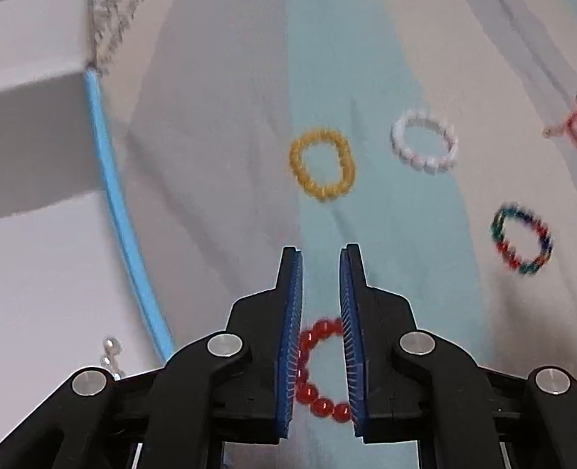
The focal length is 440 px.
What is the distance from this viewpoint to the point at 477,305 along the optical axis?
31.5 centimetres

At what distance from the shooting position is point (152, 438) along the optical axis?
0.060 m

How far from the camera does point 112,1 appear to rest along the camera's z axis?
1.550 feet

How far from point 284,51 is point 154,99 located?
0.157m

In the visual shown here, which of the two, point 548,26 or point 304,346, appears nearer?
point 304,346

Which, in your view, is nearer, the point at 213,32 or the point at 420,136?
the point at 420,136

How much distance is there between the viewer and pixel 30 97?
229mm

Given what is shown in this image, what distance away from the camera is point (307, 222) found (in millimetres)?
337

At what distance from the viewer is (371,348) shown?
8.3cm

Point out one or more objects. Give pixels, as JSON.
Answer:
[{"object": "red bead bracelet", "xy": [320, 371]}, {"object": "multicolour bracelet", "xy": [523, 240]}]

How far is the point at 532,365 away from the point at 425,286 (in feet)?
0.359

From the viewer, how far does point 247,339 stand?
0.088 metres

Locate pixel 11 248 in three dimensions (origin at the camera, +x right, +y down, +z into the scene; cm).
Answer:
(-21.3, 1.9, 29.0)

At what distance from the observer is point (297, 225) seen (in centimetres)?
33.4

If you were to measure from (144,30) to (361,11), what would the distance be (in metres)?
0.281

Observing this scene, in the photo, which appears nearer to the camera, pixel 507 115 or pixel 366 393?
pixel 366 393

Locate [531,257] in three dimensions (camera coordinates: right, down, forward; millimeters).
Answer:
(208, 27, 338)

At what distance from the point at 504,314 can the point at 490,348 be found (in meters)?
0.032
